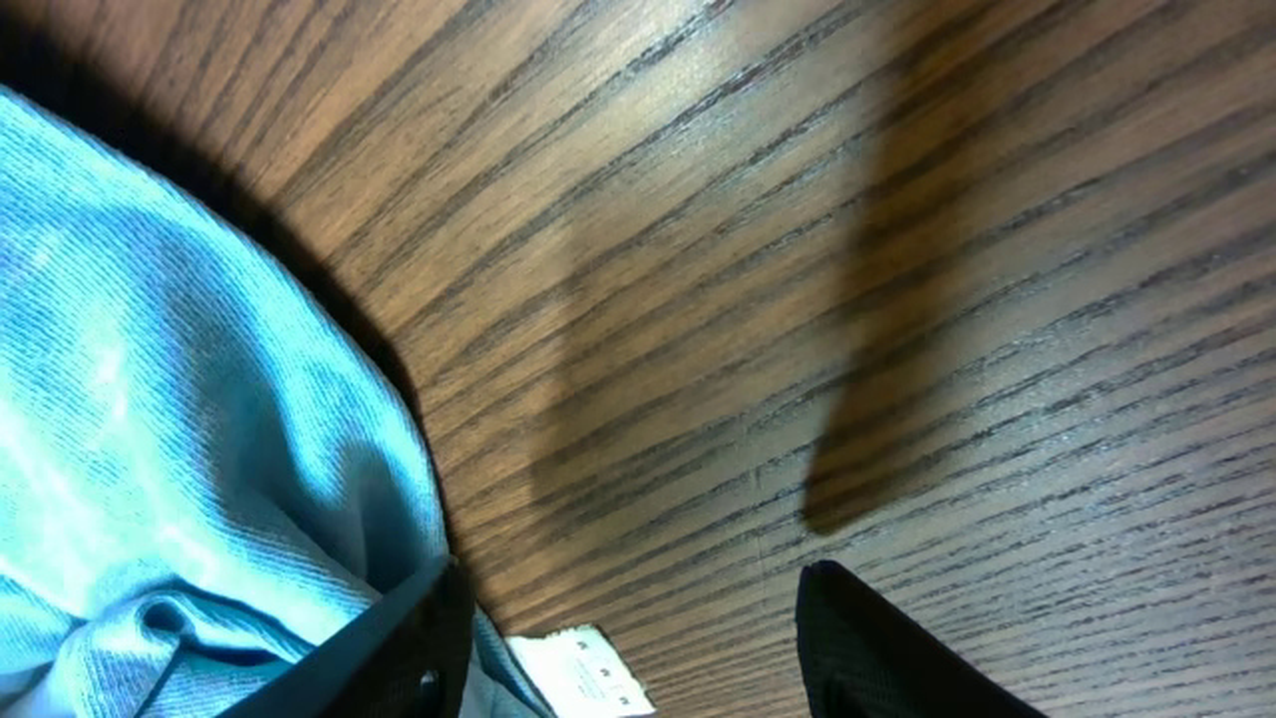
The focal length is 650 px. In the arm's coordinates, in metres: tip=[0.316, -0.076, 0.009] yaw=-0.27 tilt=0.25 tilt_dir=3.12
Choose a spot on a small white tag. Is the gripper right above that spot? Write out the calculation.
Small white tag: at (573, 667)
Spot straight below the gripper: (657, 513)
Error right in the image ≈ -0.017 m
Error up in the image ≈ -0.046 m
Image right, in the arm's axes = (cos(yaw), sin(yaw)) = (cos(-0.27), sin(-0.27)) = (0.964, -0.267)
Image up, in the arm's axes = (-sin(yaw), cos(yaw)) = (0.267, 0.964)
Move = error right * image right + error up * image up = -0.017 * (0.964, -0.267) + (-0.046) * (0.267, 0.964) = (-0.029, -0.040) m
Goal = tip + move = (0.316, -0.076) + (-0.029, -0.040) = (0.287, -0.116) m
Length of the move = sqrt((-0.029)^2 + (-0.040)^2) = 0.049 m
Lined up (within 0.02 m)? 0.049 >= 0.02, so no
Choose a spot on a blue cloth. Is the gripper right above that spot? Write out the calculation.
Blue cloth: at (220, 499)
Spot straight below the gripper: (657, 513)
Error right in the image ≈ -0.060 m
Error up in the image ≈ 0.013 m
Image right, in the arm's axes = (cos(yaw), sin(yaw)) = (cos(-0.27), sin(-0.27)) = (0.964, -0.267)
Image up, in the arm's axes = (-sin(yaw), cos(yaw)) = (0.267, 0.964)
Move = error right * image right + error up * image up = -0.060 * (0.964, -0.267) + 0.013 * (0.267, 0.964) = (-0.054, 0.029) m
Goal = tip + move = (0.316, -0.076) + (-0.054, 0.029) = (0.262, -0.047) m
Length of the move = sqrt((-0.054)^2 + 0.029^2) = 0.061 m
Lined up (within 0.02 m)? 0.061 >= 0.02, so no
